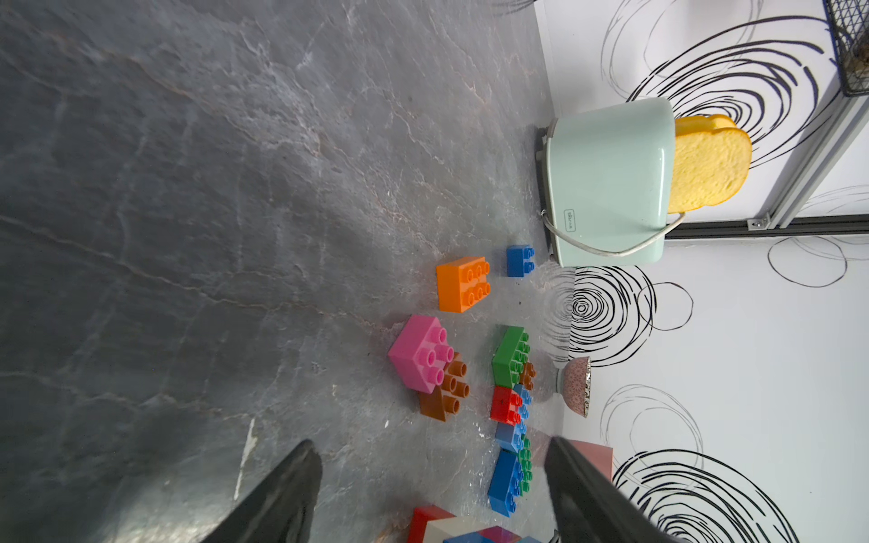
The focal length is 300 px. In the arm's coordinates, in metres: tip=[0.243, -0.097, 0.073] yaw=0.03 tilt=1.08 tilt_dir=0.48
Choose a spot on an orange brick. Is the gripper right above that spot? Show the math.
Orange brick: at (463, 281)
Going straight down, the gripper lands at: (299, 396)
Offset right in the picture ≈ 0.118 m
Offset up in the picture ≈ 0.036 m
Picture right, in the arm's axes = (cos(yaw), sin(yaw)) = (cos(0.03), sin(0.03)) = (1.000, 0.030)
Picture up, in the arm's axes = (-sin(yaw), cos(yaw)) = (-0.030, 1.000)
Move = offset right × picture right + offset up × picture up = 0.118 × (1.000, 0.030) + 0.036 × (-0.030, 1.000) = (0.117, 0.040) m
New position = tip + move = (0.243, -0.097) + (0.117, 0.040) = (0.360, -0.057) m
Length of the move = √(0.117² + 0.040²) = 0.124 m
Lined up (within 0.02 m)? 0.124 ≥ 0.02, so no
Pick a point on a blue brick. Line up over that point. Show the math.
Blue brick: at (520, 253)
Going straight down, the gripper lands at: (299, 396)
Offset right in the picture ≈ 0.273 m
Offset up in the picture ≈ 0.054 m
Picture right, in the arm's axes = (cos(yaw), sin(yaw)) = (cos(0.03), sin(0.03)) = (1.000, 0.030)
Picture up, in the arm's axes = (-sin(yaw), cos(yaw)) = (-0.030, 1.000)
Move = offset right × picture right + offset up × picture up = 0.273 × (1.000, 0.030) + 0.054 × (-0.030, 1.000) = (0.271, 0.062) m
New position = tip + move = (0.243, -0.097) + (0.271, 0.062) = (0.514, -0.035) m
Length of the move = √(0.271² + 0.062²) = 0.278 m
Lined up to begin with (within 0.02 m)? 0.278 ≥ 0.02, so no
